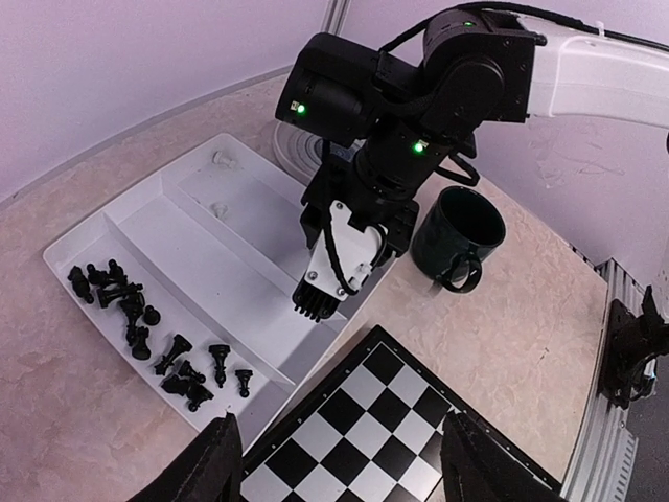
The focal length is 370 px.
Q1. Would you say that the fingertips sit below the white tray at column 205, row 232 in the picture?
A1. yes

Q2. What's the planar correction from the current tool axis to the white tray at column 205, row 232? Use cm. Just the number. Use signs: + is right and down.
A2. (-14.0, 6.3)

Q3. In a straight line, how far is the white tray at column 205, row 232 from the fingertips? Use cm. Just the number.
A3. 33.0

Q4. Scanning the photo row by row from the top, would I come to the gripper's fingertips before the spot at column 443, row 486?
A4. yes

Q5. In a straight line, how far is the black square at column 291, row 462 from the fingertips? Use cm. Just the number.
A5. 20.7

